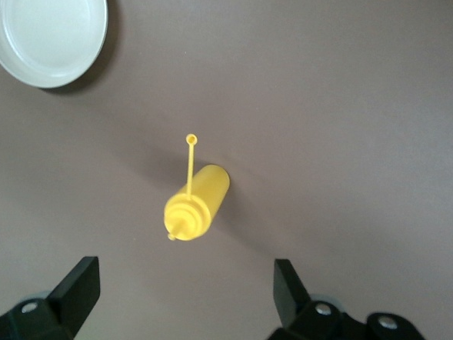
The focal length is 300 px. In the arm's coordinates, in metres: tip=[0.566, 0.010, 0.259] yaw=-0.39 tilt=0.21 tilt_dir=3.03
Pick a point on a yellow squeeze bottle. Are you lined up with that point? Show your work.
Yellow squeeze bottle: at (190, 211)
Spot straight below the gripper: (236, 167)
Offset right in the image ≈ -0.028 m
Offset up in the image ≈ -0.010 m
Image right, in the arm's axes = (cos(yaw), sin(yaw)) = (cos(-0.39), sin(-0.39)) = (0.925, -0.380)
Image up, in the arm's axes = (-sin(yaw), cos(yaw)) = (0.380, 0.925)
Move = offset right × image right + offset up × image up = -0.028 × (0.925, -0.380) + (-0.010) × (0.380, 0.925) = (-0.030, 0.001) m
New position = tip + move = (0.566, 0.010) + (-0.030, 0.001) = (0.536, 0.011) m
Distance to move = √((-0.030)² + 0.001²) = 0.030 m
Lined up (within 0.02 m)? 0.030 ≥ 0.02, so no
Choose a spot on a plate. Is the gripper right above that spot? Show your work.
Plate: at (43, 18)
Spot straight below the gripper: (236, 167)
Offset right in the image ≈ -0.278 m
Offset up in the image ≈ 0.213 m
Image right, in the arm's axes = (cos(yaw), sin(yaw)) = (cos(-0.39), sin(-0.39)) = (0.925, -0.380)
Image up, in the arm's axes = (-sin(yaw), cos(yaw)) = (0.380, 0.925)
Move = offset right × image right + offset up × image up = -0.278 × (0.925, -0.380) + 0.213 × (0.380, 0.925) = (-0.176, 0.303) m
New position = tip + move = (0.566, 0.010) + (-0.176, 0.303) = (0.390, 0.313) m
Distance to move = √((-0.176)² + 0.303²) = 0.350 m
Lined up (within 0.02 m)? 0.350 ≥ 0.02, so no
